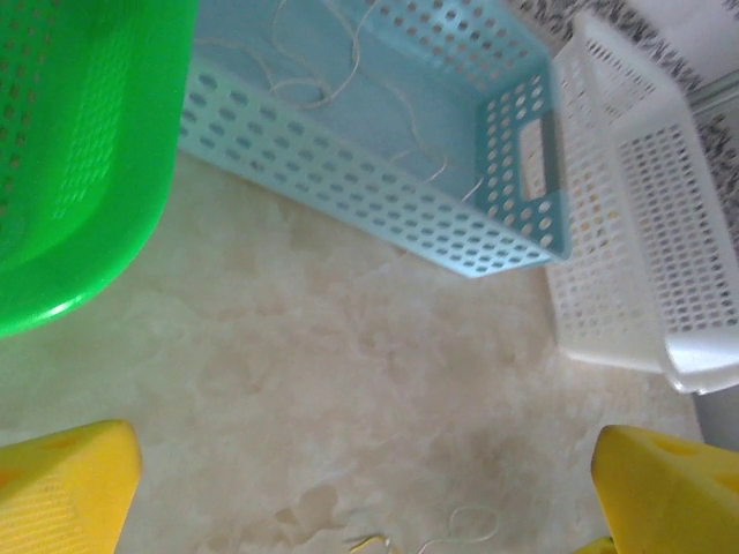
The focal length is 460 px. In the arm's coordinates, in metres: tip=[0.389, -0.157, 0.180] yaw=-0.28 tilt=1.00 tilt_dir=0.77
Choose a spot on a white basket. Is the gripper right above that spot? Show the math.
White basket: at (644, 294)
Spot straight below the gripper: (153, 447)
Offset right in the picture ≈ 0.310 m
Offset up in the picture ≈ 0.114 m
Picture right, in the arm's axes = (cos(yaw), sin(yaw)) = (cos(-0.28), sin(-0.28)) = (0.961, -0.276)
Picture up, in the arm's axes = (-sin(yaw), cos(yaw)) = (0.276, 0.961)
Move = offset right × picture right + offset up × picture up = 0.310 × (0.961, -0.276) + 0.114 × (0.276, 0.961) = (0.329, 0.024) m
New position = tip + move = (0.389, -0.157) + (0.329, 0.024) = (0.718, -0.133) m
Distance to move = √(0.329² + 0.024²) = 0.330 m
Lined up (within 0.02 m)? 0.330 ≥ 0.02, so no
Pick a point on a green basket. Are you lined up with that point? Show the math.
Green basket: at (94, 69)
Spot straight below the gripper: (153, 447)
Offset right in the picture ≈ -0.063 m
Offset up in the picture ≈ 0.166 m
Picture right, in the arm's axes = (cos(yaw), sin(yaw)) = (cos(-0.28), sin(-0.28)) = (0.961, -0.276)
Picture up, in the arm's axes = (-sin(yaw), cos(yaw)) = (0.276, 0.961)
Move = offset right × picture right + offset up × picture up = -0.063 × (0.961, -0.276) + 0.166 × (0.276, 0.961) = (-0.015, 0.177) m
New position = tip + move = (0.389, -0.157) + (-0.015, 0.177) = (0.374, 0.020) m
Distance to move = √((-0.015)² + 0.177²) = 0.178 m
Lined up (within 0.02 m)? 0.178 ≥ 0.02, so no
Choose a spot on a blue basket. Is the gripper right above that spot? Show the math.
Blue basket: at (447, 87)
Spot straight below the gripper: (153, 447)
Offset right in the picture ≈ 0.205 m
Offset up in the picture ≈ 0.323 m
Picture right, in the arm's axes = (cos(yaw), sin(yaw)) = (cos(-0.28), sin(-0.28)) = (0.961, -0.276)
Picture up, in the arm's axes = (-sin(yaw), cos(yaw)) = (0.276, 0.961)
Move = offset right × picture right + offset up × picture up = 0.205 × (0.961, -0.276) + 0.323 × (0.276, 0.961) = (0.286, 0.254) m
New position = tip + move = (0.389, -0.157) + (0.286, 0.254) = (0.675, 0.097) m
Distance to move = √(0.286² + 0.254²) = 0.383 m
Lined up (within 0.02 m)? 0.383 ≥ 0.02, so no
